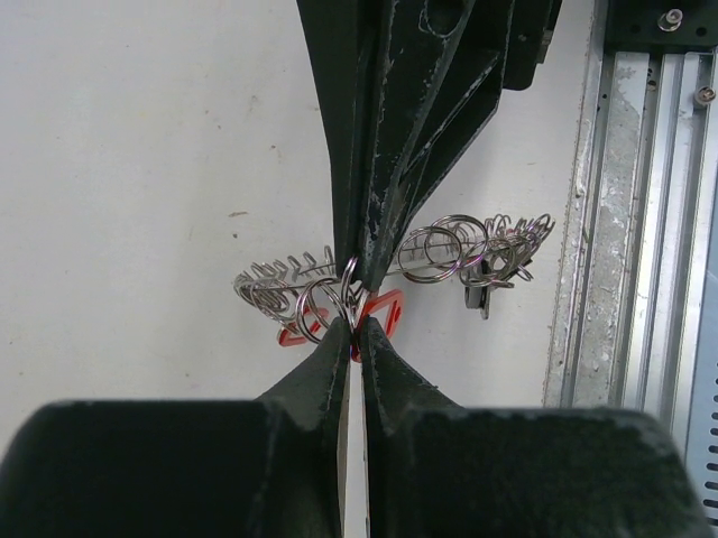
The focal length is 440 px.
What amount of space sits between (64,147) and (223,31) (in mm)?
162

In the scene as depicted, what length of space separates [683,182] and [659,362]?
0.120 metres

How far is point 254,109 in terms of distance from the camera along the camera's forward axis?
334 mm

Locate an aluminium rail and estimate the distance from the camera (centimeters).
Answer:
(640, 224), 29.1 centimeters

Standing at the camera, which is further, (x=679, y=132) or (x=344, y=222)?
(x=679, y=132)

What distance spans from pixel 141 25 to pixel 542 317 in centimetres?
38.3

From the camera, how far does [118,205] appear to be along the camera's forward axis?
0.346m

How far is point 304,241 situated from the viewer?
321 millimetres

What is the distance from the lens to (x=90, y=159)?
1.158 ft

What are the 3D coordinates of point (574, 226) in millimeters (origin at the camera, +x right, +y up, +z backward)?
(146, 31, -296)

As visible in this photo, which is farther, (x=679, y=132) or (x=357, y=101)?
(x=679, y=132)

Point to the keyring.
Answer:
(320, 308)

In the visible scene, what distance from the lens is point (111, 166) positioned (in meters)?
0.349

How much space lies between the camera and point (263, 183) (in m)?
0.329

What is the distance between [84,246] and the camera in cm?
34.9

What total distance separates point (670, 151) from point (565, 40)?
0.104 m

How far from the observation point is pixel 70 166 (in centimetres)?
35.5

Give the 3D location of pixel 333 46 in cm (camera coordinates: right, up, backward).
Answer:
(-0.6, 5.4, -10.3)

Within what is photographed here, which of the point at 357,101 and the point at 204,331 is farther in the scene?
the point at 204,331
